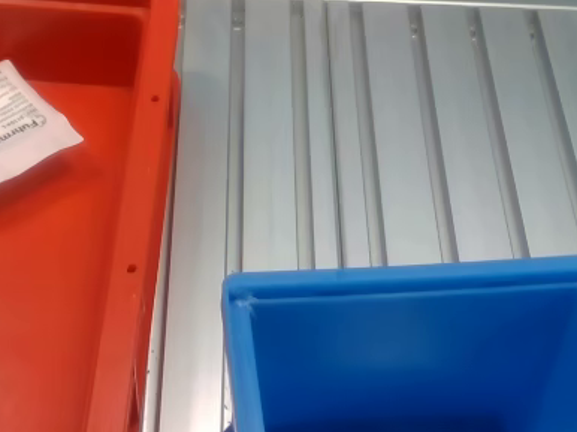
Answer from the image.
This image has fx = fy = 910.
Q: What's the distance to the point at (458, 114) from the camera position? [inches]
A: Approximately 22.8 in.
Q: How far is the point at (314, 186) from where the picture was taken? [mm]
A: The depth is 535 mm.
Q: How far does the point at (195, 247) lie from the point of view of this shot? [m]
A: Estimated at 0.501 m.
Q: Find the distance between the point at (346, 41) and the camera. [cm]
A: Its depth is about 60.8 cm.
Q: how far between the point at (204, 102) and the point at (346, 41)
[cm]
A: I get 11.0 cm.
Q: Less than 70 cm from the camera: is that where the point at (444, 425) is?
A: yes
